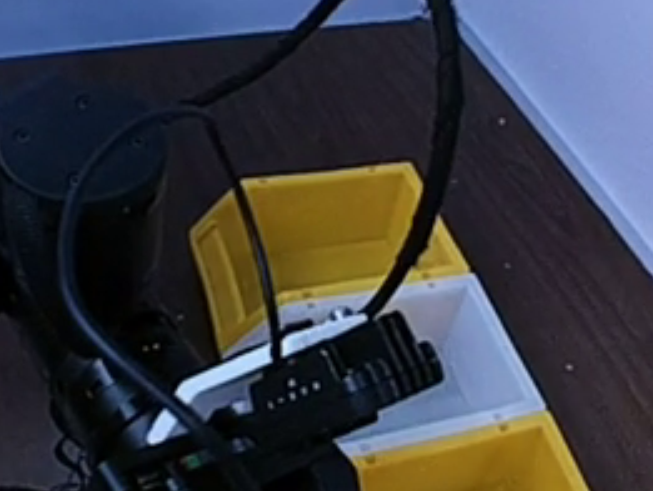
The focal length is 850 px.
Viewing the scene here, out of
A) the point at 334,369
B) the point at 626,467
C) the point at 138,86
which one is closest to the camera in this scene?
the point at 334,369

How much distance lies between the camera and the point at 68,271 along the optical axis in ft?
0.852

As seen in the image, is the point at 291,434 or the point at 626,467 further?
the point at 626,467

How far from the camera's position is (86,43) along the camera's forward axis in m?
0.916

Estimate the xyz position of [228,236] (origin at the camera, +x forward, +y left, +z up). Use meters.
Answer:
(0.645, 0.074, 0.006)

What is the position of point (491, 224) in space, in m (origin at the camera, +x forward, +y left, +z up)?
(0.759, -0.149, 0.017)

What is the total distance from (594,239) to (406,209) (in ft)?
0.672

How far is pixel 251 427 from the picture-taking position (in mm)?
250

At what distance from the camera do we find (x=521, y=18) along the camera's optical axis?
0.909 m

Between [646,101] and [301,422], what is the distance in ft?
2.041

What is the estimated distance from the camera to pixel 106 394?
29.0cm

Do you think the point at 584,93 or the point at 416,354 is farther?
the point at 584,93

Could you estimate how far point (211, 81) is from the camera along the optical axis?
856mm

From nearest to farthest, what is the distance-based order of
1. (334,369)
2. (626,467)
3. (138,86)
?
(334,369) → (626,467) → (138,86)

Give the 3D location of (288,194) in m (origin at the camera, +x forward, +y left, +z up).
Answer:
(0.651, 0.029, 0.039)

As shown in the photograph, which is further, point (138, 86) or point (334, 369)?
point (138, 86)

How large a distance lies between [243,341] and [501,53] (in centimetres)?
54.2

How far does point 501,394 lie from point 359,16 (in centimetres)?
57.5

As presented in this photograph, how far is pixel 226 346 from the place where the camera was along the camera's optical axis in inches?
22.98

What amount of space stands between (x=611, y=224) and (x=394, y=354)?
1.990 ft

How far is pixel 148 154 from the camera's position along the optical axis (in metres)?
0.270

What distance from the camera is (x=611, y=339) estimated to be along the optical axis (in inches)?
26.90

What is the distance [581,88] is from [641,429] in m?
0.368
